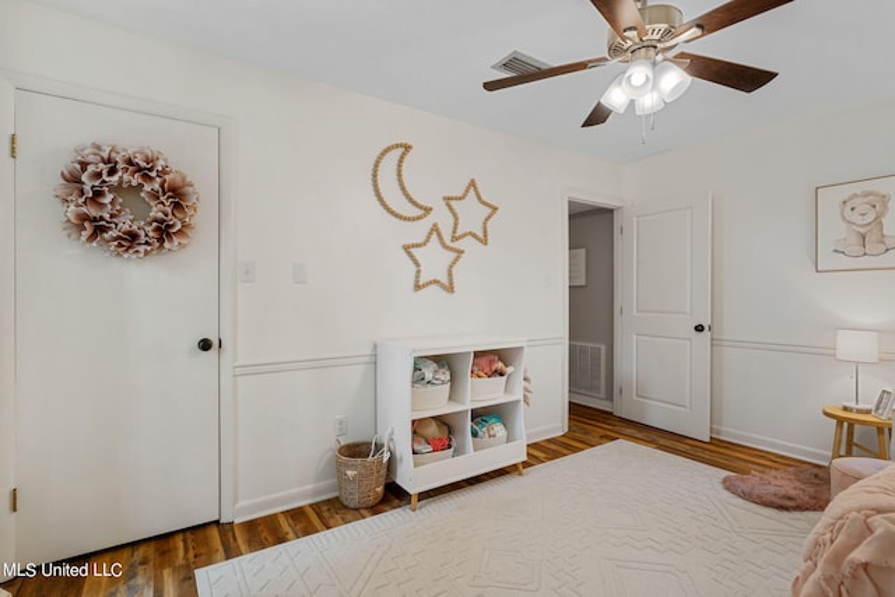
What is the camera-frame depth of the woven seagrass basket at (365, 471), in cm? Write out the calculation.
Edges: (362, 441), (362, 509)
True size across the line of sight ≈ 36.4 cm
Size in pixels = 509 − 441 = 68 px
Focal length ≈ 430 px
Depth = focal length × true size ÷ size in pixels = 430 × 36.4 ÷ 68 = 230.2 cm
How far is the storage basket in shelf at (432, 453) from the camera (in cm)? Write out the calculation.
Edges: (412, 451), (453, 451)
True size across the line of sight ≈ 22.8 cm
Size in pixels = 453 − 412 = 41 px
Depth = focal length × true size ÷ size in pixels = 430 × 22.8 ÷ 41 = 239.1 cm
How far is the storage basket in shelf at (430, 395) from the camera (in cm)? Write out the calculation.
Edges: (411, 398), (449, 396)
True size across the line of sight ≈ 21.6 cm
Size in pixels = √((449 − 411)² + (398 − 396)²) = 38 px
Depth = focal length × true size ÷ size in pixels = 430 × 21.6 ÷ 38 = 244.4 cm
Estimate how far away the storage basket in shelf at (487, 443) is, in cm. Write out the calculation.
Edges: (472, 445), (507, 440)
True size across the line of sight ≈ 21.3 cm
Size in pixels = √((507 − 472)² + (445 − 440)²) = 35 px
Depth = focal length × true size ÷ size in pixels = 430 × 21.3 ÷ 35 = 261.7 cm
